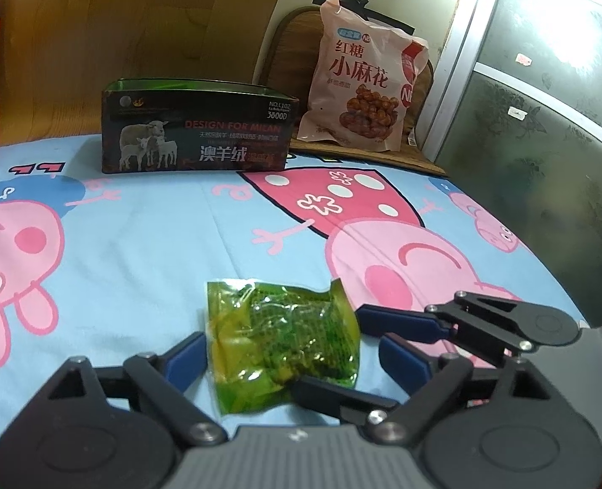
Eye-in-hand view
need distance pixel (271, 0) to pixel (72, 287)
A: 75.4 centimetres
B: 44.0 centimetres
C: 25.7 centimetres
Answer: B
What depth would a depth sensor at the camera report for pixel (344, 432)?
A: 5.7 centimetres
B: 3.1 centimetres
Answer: A
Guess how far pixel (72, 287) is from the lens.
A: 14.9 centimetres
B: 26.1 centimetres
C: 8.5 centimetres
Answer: A
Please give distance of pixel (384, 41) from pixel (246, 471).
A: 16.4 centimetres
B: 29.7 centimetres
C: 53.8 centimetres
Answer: C
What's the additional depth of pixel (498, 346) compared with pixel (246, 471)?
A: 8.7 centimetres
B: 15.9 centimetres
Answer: A
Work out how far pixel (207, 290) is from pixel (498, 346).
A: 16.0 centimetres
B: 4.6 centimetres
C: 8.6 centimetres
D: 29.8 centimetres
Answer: A
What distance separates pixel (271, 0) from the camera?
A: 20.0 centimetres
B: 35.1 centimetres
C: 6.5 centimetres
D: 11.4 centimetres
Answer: B
